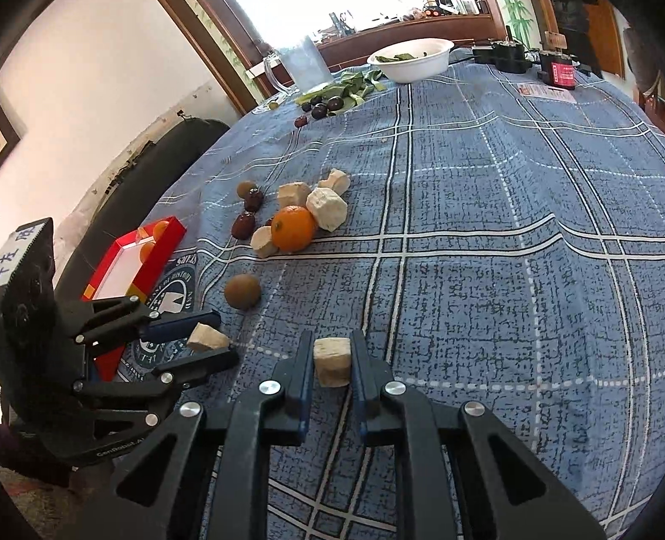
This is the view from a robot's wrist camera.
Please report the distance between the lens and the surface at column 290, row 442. Depth: 6.5 centimeters.
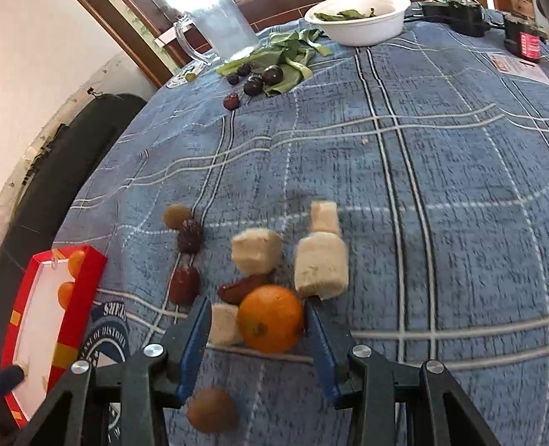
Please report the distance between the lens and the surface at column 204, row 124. Depth: 29.3 centimeters.
